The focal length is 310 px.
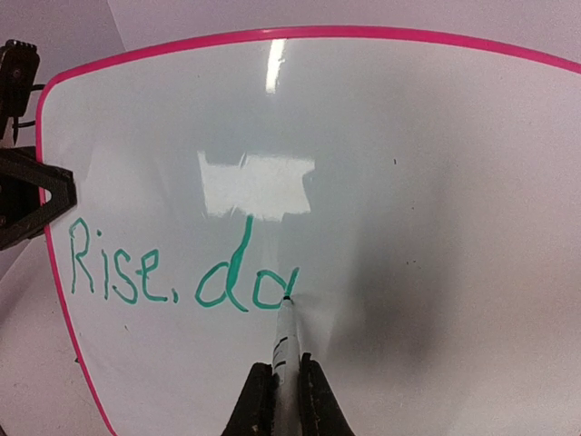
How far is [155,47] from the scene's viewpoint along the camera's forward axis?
129mm

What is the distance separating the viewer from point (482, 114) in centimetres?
11.1

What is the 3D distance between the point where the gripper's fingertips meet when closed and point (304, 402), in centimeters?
2.3

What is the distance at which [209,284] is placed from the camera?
0.150 metres

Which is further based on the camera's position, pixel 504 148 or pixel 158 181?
pixel 158 181

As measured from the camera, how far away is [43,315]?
384 millimetres

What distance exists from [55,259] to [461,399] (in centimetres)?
26.4

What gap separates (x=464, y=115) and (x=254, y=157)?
9.3 centimetres

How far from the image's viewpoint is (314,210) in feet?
0.436

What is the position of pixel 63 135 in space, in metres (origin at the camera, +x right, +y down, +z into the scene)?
(-0.128, -0.049, 0.147)

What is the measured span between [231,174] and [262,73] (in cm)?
4.6

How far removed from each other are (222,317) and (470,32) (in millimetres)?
520

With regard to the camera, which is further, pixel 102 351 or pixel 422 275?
pixel 102 351

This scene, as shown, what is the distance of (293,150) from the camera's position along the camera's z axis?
0.129 metres

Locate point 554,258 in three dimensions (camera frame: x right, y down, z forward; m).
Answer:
(0.136, 0.020, 0.116)

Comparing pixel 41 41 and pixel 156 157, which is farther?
pixel 41 41

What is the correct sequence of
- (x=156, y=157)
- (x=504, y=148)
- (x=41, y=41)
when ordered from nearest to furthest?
(x=504, y=148), (x=156, y=157), (x=41, y=41)

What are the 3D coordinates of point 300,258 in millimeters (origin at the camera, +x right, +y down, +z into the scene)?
(8, 17, 138)

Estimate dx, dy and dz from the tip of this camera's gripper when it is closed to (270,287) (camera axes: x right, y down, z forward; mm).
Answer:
(-8, -20, 50)

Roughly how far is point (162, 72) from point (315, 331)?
145 mm

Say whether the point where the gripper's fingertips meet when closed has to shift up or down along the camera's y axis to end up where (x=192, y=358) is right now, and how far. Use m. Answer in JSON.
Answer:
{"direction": "down", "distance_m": 0.028}

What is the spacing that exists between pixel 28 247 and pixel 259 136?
0.667 metres

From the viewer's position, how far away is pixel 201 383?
0.544ft

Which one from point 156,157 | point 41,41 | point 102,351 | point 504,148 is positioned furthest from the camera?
point 41,41

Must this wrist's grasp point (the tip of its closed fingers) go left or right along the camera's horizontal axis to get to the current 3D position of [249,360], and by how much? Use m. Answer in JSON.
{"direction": "left", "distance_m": 0.020}

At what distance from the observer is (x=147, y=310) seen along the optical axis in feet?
0.527

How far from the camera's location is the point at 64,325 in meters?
0.365
